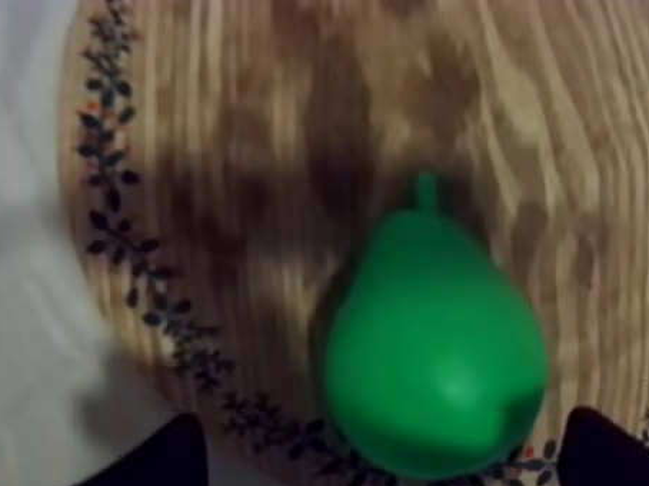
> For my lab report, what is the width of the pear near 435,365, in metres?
0.070 metres
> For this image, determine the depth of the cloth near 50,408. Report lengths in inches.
8.6 inches
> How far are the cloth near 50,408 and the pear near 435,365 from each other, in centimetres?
18.0 centimetres
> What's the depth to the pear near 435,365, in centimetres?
15.5 centimetres
